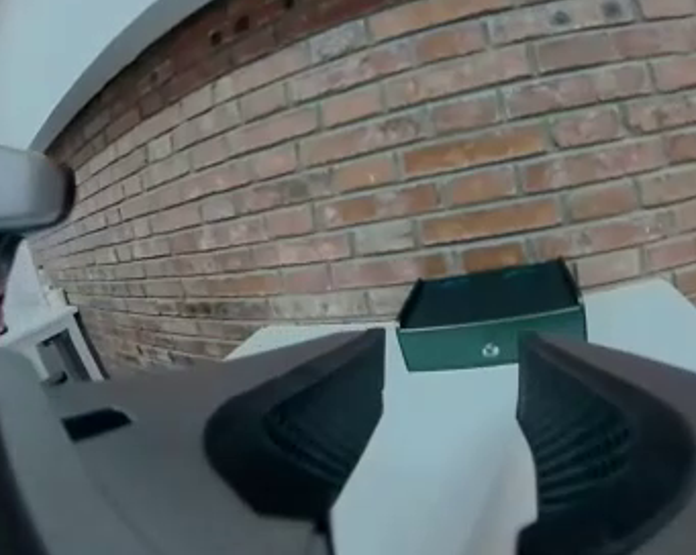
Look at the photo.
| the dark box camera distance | 14.6 inches |
